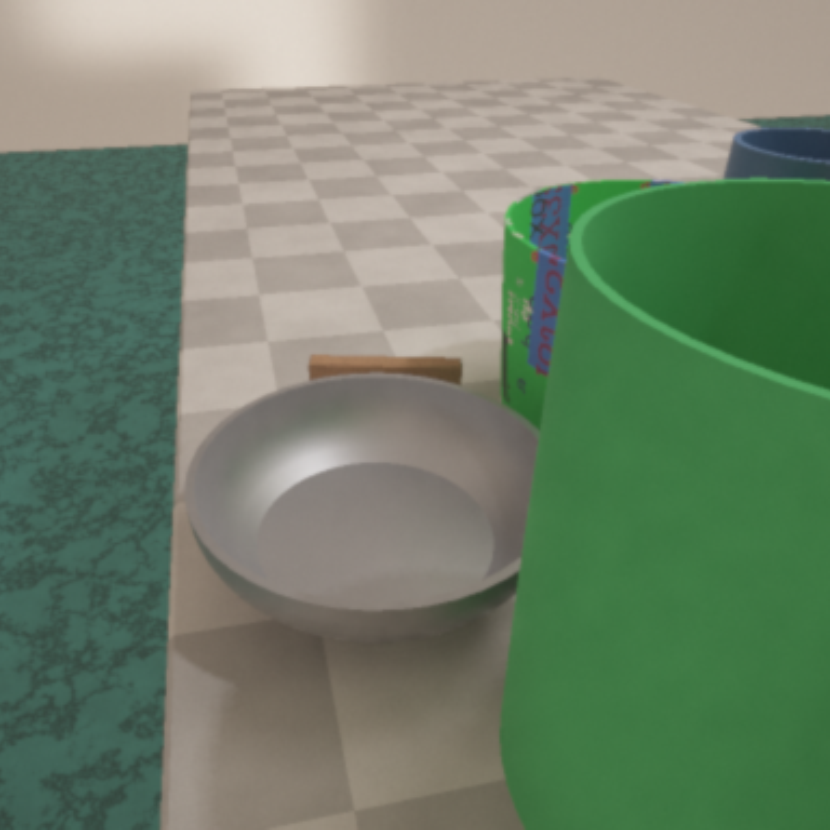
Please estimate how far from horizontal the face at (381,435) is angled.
46°
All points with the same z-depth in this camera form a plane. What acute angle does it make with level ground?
57°
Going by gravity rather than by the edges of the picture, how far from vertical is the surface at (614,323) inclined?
0°
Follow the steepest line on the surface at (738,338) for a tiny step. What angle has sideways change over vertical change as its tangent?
0°
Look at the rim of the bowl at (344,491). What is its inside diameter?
4.2 inches
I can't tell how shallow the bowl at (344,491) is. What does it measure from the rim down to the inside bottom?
1.1 inches
